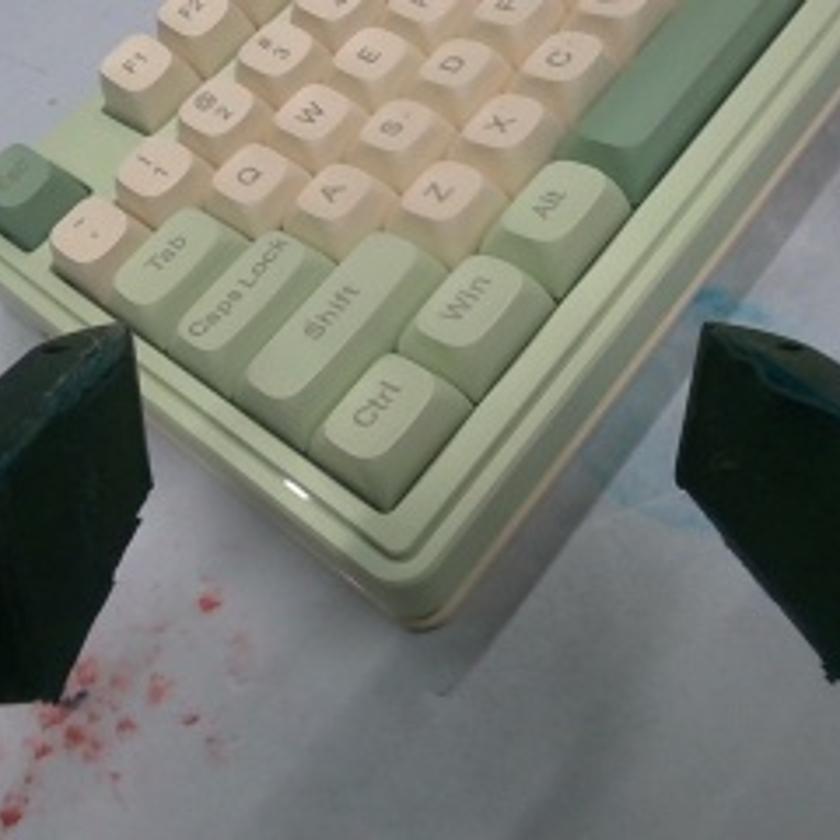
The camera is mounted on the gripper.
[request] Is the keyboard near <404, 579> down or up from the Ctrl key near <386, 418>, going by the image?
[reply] down
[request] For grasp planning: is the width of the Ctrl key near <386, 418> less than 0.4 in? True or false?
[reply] false
